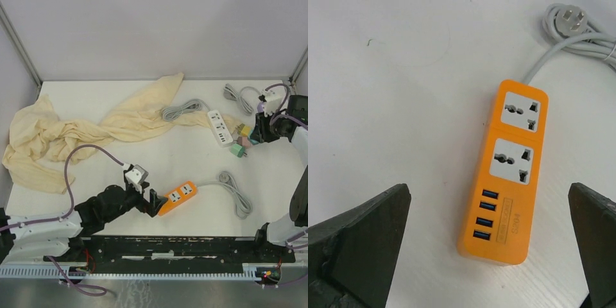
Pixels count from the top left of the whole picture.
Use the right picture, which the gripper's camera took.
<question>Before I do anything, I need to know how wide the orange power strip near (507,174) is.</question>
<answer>roughly 4.9 centimetres</answer>
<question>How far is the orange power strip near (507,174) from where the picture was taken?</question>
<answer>That's 22.1 centimetres.</answer>
